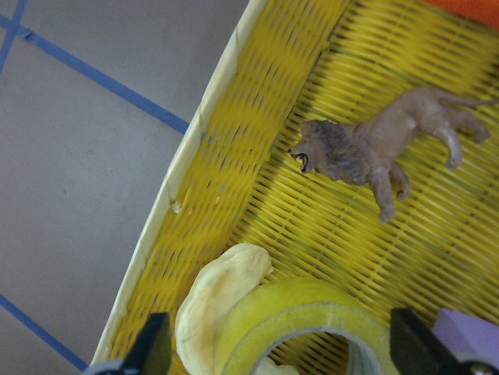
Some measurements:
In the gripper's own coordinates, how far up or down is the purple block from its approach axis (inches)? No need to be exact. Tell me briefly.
1 inch down relative to the gripper axis.
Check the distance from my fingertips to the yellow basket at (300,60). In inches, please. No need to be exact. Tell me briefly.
About 6 inches from the yellow basket.
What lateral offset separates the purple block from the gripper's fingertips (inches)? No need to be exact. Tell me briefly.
4 inches right.
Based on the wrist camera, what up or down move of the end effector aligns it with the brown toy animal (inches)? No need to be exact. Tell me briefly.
That's 3 inches up, gripper frame.
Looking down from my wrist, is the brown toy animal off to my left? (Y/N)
N
